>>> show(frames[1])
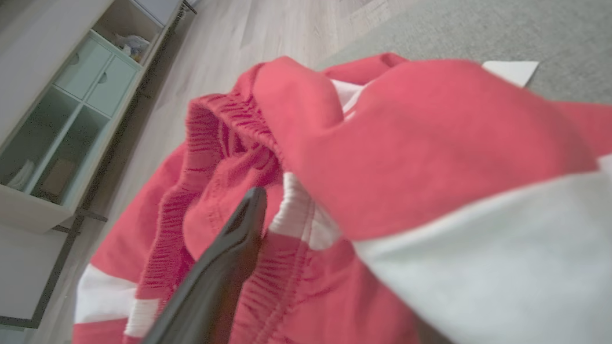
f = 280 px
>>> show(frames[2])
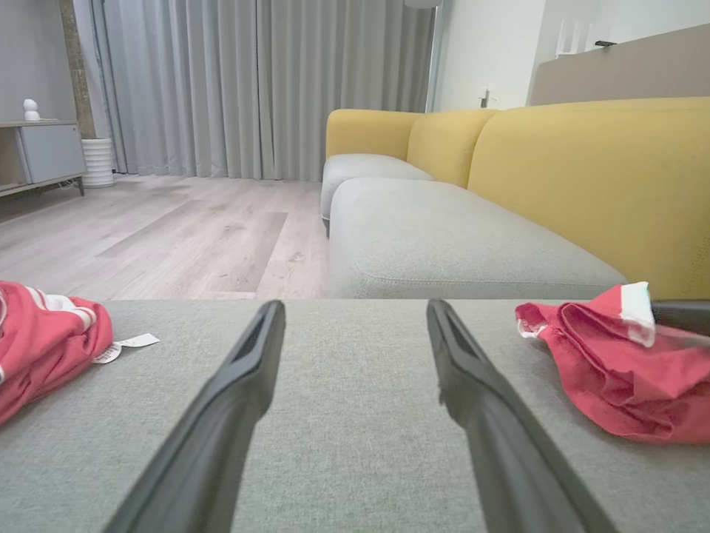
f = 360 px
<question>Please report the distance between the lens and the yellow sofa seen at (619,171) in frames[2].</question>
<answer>2.6 ft</answer>
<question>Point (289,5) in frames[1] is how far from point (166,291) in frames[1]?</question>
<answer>4.8 ft</answer>
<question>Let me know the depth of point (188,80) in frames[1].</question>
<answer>5.6 ft</answer>
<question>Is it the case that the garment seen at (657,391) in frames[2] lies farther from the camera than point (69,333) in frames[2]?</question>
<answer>No</answer>
